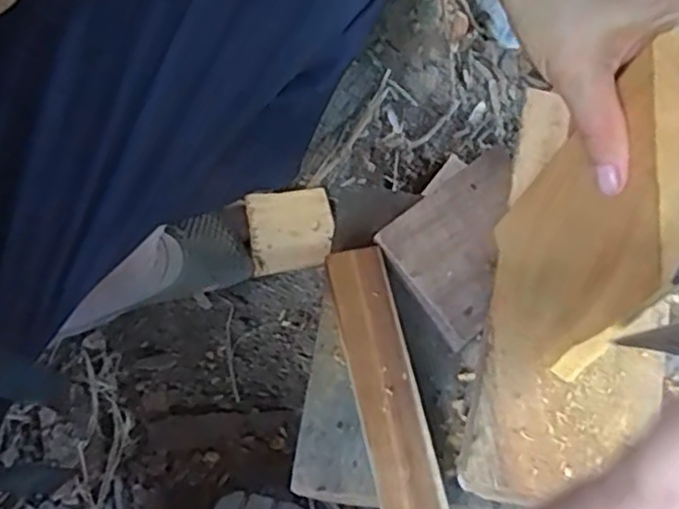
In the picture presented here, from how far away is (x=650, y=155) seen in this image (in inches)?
11.30

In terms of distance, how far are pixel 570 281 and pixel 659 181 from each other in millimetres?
113

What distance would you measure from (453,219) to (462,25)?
8.45 inches

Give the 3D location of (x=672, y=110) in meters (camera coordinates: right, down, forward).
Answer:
(0.138, -0.060, 0.275)

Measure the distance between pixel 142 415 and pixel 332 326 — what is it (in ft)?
0.680

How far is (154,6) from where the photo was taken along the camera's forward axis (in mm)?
381

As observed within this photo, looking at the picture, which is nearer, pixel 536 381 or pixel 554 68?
pixel 554 68

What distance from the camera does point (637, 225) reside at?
31.7cm

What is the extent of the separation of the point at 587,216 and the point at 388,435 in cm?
20.2

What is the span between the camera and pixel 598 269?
36.1 cm

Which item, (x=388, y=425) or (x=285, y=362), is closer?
(x=388, y=425)

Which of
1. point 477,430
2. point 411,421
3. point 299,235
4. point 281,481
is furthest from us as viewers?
point 299,235

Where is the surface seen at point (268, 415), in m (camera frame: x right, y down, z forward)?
(-0.061, 0.141, 0.612)

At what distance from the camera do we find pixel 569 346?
391 mm

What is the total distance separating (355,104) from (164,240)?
24.5 cm

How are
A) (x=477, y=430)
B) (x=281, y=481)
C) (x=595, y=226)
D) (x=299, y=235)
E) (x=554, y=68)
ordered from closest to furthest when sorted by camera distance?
(x=554, y=68) → (x=595, y=226) → (x=477, y=430) → (x=281, y=481) → (x=299, y=235)

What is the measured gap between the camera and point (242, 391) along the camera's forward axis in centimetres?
61.8

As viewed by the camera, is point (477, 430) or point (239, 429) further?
point (239, 429)

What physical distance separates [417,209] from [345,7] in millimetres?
172

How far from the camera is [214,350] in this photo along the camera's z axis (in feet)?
2.067

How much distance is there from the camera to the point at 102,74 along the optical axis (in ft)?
1.293

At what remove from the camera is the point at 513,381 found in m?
0.421

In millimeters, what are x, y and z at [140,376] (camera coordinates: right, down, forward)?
(-176, 108, 621)
